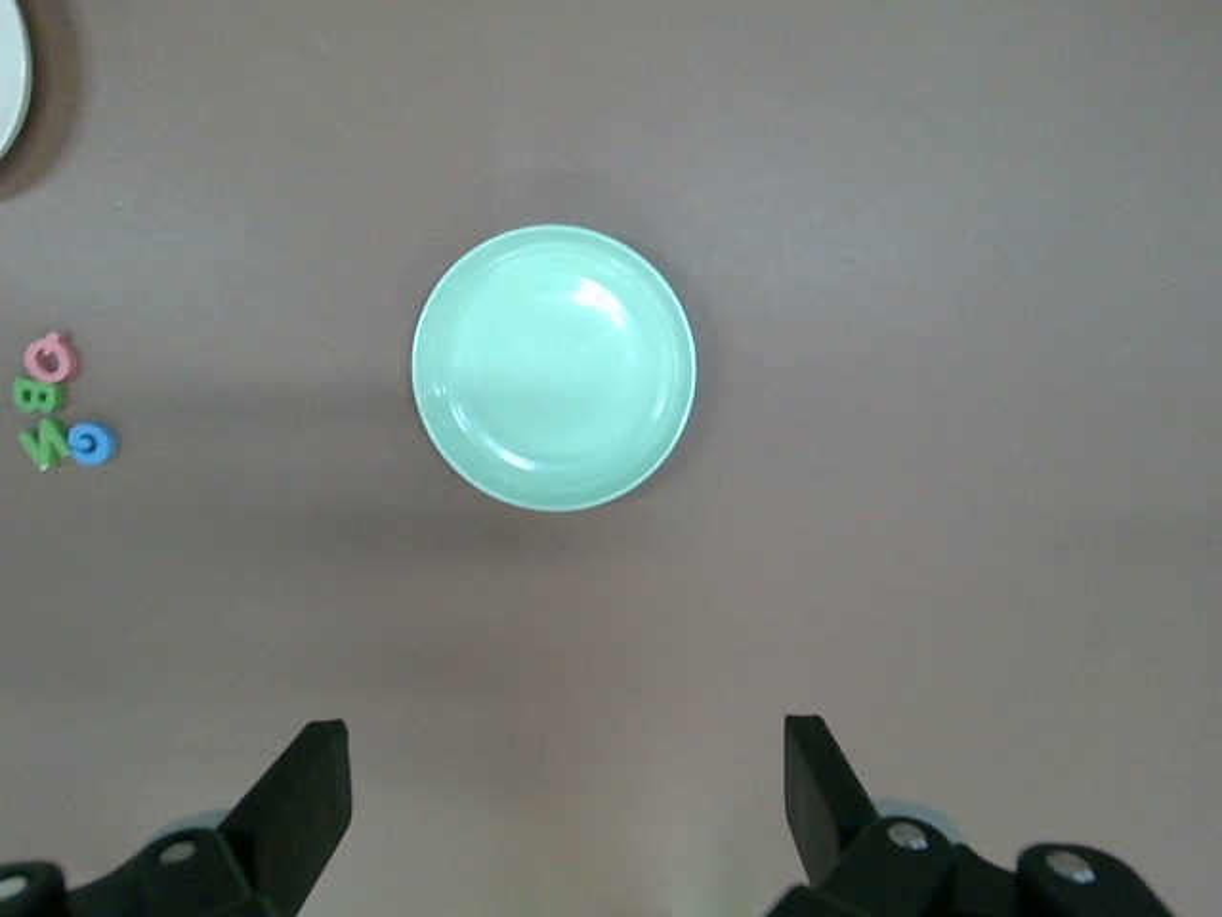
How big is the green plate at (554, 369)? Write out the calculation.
True size ≈ 19.9 cm
Opposite edges: (553, 226), (553, 511)
Size in the image = 511 − 226 = 285 px
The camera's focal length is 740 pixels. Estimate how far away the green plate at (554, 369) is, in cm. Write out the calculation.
Depth = focal length × true size ÷ size in the image = 740 × 19.9 ÷ 285 = 51.7 cm
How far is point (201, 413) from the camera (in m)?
0.552
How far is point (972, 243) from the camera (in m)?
0.514
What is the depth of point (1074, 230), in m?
0.510
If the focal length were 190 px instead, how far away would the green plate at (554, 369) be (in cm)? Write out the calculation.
Depth = focal length × true size ÷ size in the image = 190 × 19.9 ÷ 285 = 13.3 cm
